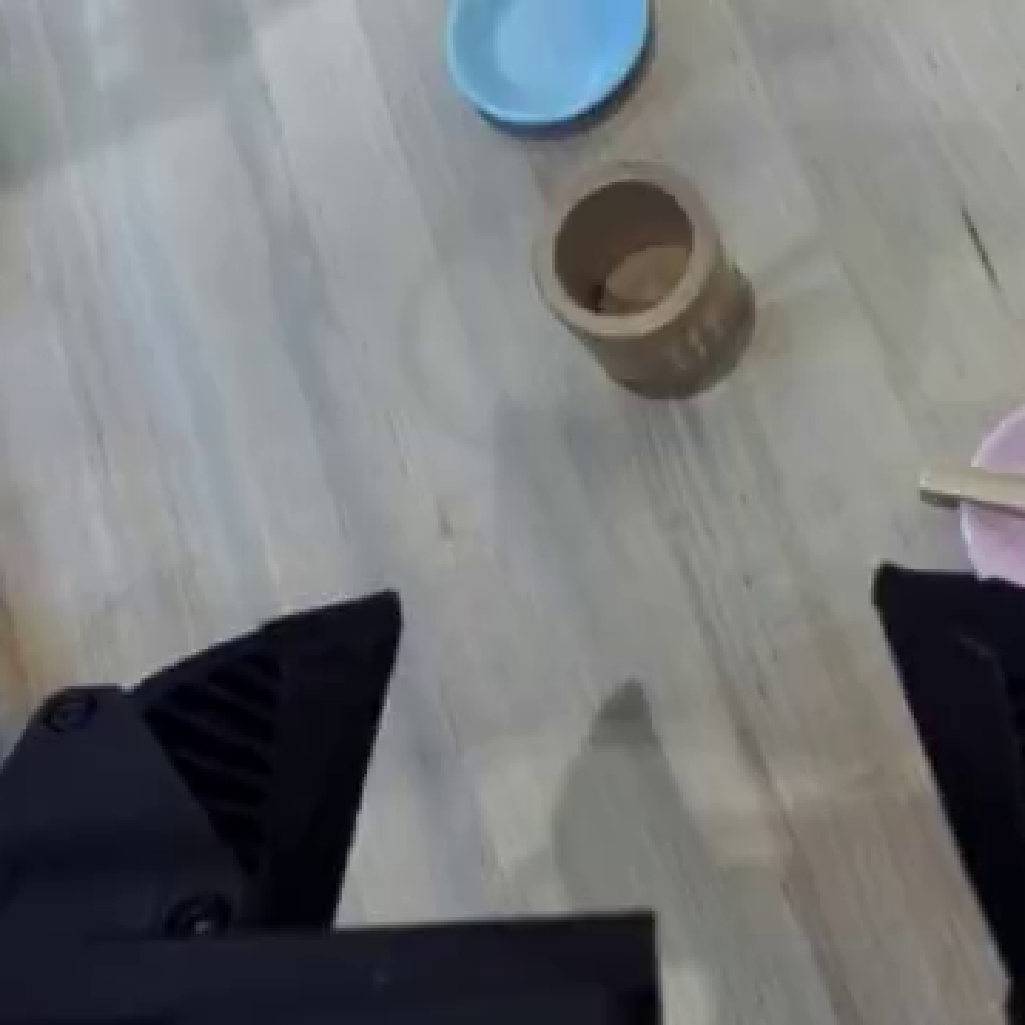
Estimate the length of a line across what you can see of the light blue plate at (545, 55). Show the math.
True span ~ 7.2 cm
Opposite edges: (451, 64), (636, 64)
Span in pixels = 636 - 451 = 185 px
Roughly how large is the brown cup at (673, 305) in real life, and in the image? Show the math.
True span ~ 8.0 cm
Opposite edges: (570, 191), (730, 369)
Span in pixels = sqrt((730 - 570)**2 + (369 - 191)**2) = 239 px
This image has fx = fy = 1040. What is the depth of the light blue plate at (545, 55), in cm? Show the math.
Depth = focal length * true span / span in pixels = 1040 * 7.2 / 185 = 40.5 cm
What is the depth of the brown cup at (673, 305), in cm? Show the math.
Depth = focal length * true span / span in pixels = 1040 * 8.0 / 239 = 34.8 cm
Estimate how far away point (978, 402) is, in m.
0.34
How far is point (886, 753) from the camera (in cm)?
33.3
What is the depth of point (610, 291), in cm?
36.1
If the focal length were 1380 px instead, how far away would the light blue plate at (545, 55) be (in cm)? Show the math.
Depth = focal length * true span / span in pixels = 1380 * 7.2 / 185 = 53.7 cm
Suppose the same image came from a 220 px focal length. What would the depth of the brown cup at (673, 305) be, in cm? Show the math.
Depth = focal length * true span / span in pixels = 220 * 8.0 / 239 = 7.4 cm
